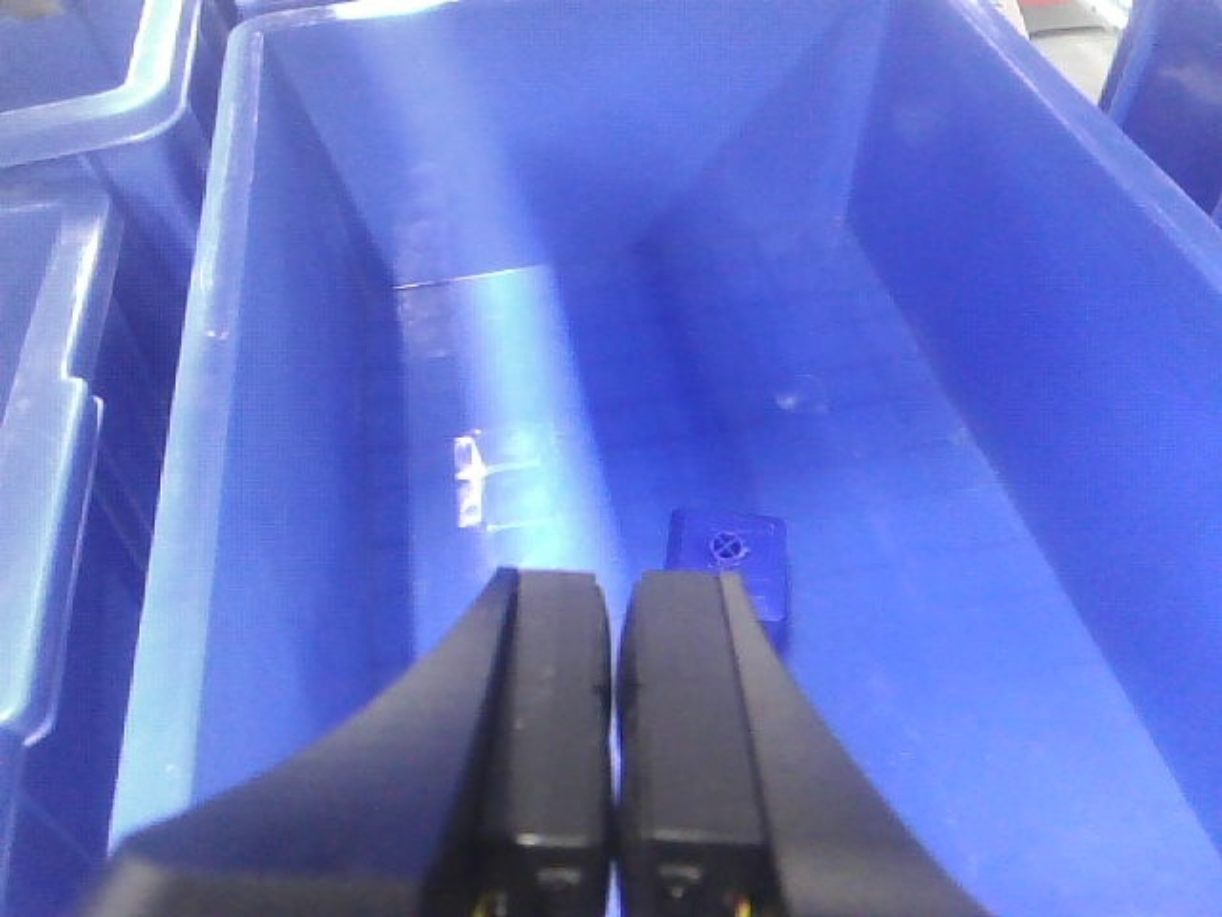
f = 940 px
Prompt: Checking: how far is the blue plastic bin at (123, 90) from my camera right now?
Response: That's 0.385 m.

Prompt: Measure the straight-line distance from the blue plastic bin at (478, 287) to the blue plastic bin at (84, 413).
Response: About 0.285 m apart.

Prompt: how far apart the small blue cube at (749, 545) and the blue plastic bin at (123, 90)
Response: My estimate is 0.308 m.

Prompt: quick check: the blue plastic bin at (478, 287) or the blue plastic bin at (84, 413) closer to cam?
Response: Pretty sure it's the blue plastic bin at (84, 413).

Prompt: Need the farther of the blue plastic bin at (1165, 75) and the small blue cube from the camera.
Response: The blue plastic bin is more distant.

